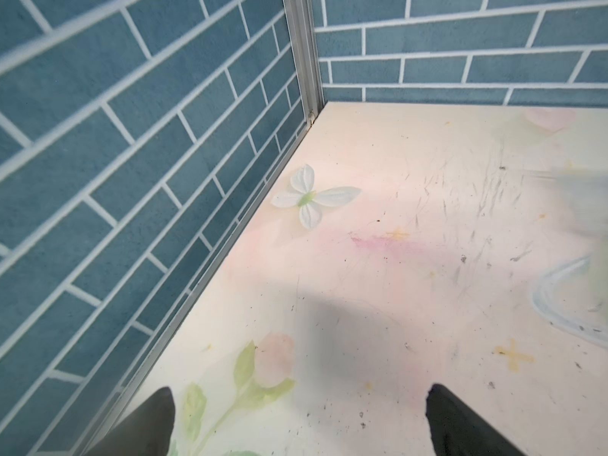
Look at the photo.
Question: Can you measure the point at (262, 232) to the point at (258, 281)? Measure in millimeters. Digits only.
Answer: 65

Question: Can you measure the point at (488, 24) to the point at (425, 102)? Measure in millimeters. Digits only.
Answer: 105

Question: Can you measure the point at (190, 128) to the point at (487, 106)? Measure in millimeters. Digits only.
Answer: 416

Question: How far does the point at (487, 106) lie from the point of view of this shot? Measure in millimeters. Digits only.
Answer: 387

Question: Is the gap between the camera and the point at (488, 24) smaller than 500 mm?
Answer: Yes.

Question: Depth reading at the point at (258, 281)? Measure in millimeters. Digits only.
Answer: 277

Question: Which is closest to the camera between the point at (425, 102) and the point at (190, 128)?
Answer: point at (190, 128)

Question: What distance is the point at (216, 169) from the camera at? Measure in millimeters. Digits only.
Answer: 376

